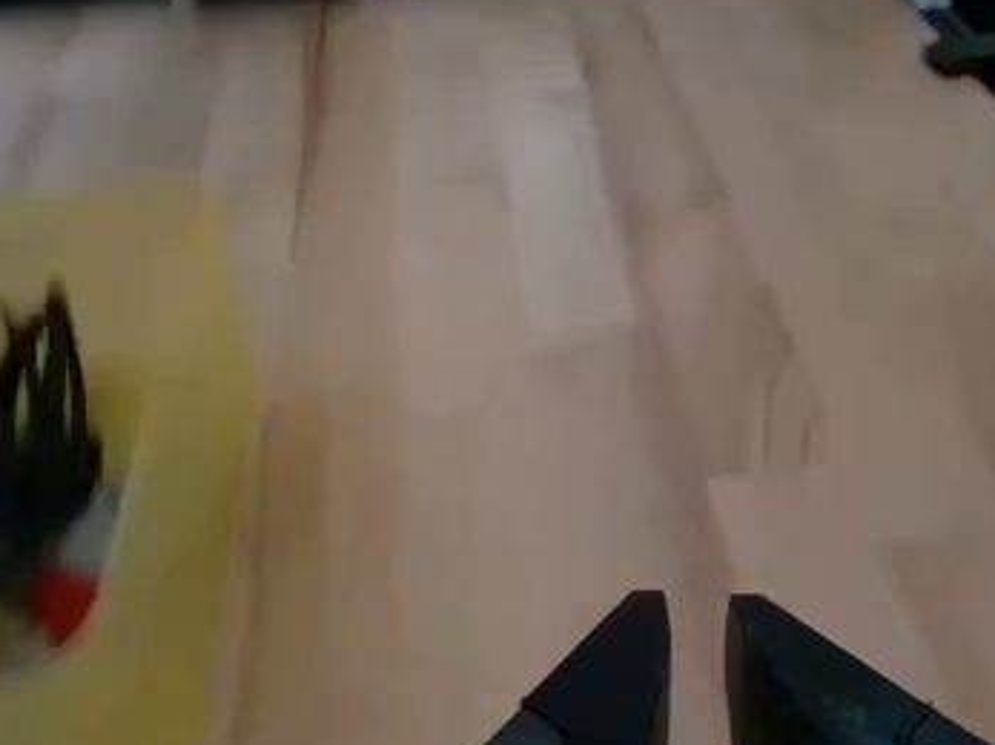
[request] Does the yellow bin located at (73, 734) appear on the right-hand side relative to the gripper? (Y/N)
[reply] N
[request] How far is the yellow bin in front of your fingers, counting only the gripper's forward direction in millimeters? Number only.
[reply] 65
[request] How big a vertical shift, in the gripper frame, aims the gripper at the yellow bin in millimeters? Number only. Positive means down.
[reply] +58
